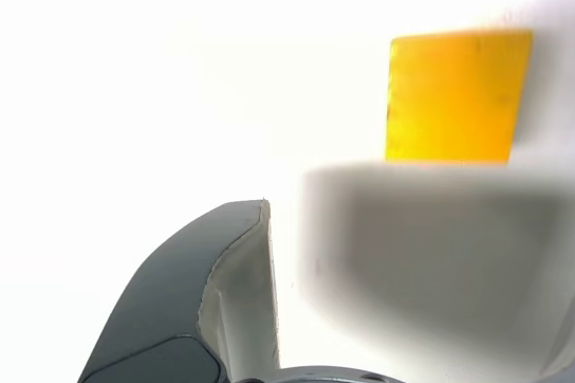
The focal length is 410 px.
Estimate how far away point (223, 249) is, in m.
0.09
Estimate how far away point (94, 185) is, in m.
0.25
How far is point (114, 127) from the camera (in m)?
0.23
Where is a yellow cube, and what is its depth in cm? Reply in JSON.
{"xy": [455, 84], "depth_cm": 13.3}
